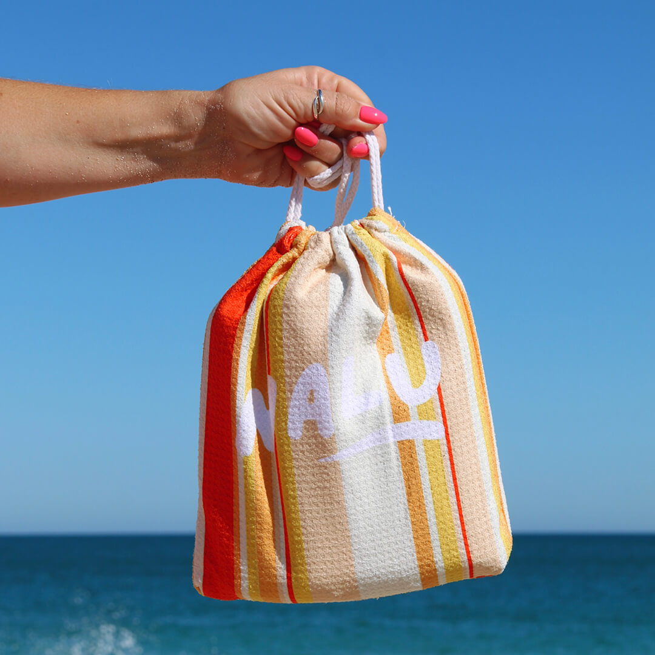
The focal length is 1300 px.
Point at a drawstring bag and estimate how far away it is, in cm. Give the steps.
Pixel: (346, 417)
Edge pixels: (343, 597), (366, 136)
Apparent span = sqrt((366 - 343)^2 + (597 - 136)^2) = 462 px
Actual span: about 37.0 cm
Distance from the camera = focal length * actual span / apparent span = 1300 * 37.0 / 462 = 104.1 cm
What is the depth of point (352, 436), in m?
1.019
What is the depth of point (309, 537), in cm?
101.7
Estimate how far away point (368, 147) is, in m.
1.127
